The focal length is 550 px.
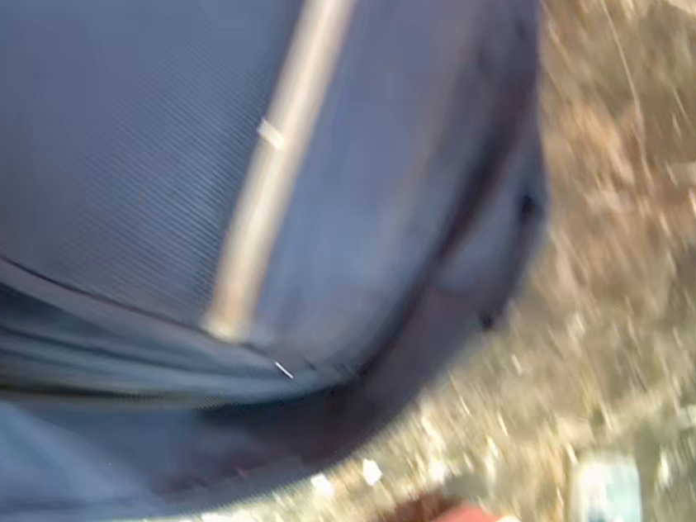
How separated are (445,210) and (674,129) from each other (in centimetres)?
31.7

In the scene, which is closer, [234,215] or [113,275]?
[113,275]

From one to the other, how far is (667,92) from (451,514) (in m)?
0.324

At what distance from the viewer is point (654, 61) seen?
449mm

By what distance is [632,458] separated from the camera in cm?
40.5

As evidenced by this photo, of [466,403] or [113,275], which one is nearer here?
[113,275]

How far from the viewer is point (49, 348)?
0.429 ft

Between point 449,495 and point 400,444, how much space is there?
42 mm

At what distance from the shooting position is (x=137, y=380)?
5.81 inches

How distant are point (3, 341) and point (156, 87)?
7.4cm

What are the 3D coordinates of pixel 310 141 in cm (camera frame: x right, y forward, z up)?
(-1.3, 17.4, 3.4)

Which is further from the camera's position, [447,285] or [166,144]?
[447,285]

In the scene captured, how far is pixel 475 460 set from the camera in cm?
31.4

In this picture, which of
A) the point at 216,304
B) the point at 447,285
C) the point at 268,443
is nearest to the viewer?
the point at 216,304

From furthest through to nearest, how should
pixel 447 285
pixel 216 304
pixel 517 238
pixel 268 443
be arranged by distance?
pixel 517 238
pixel 447 285
pixel 268 443
pixel 216 304

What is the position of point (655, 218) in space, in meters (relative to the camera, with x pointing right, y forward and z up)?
(0.196, 0.439, 0.026)

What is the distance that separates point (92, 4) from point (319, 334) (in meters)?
0.109

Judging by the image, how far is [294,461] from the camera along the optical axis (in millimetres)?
182

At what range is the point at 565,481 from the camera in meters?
0.361

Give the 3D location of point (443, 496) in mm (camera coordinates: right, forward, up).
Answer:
(43, 298, -110)

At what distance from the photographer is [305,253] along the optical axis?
0.568 feet

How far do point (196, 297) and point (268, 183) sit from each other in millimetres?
39

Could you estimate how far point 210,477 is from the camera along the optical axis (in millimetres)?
168
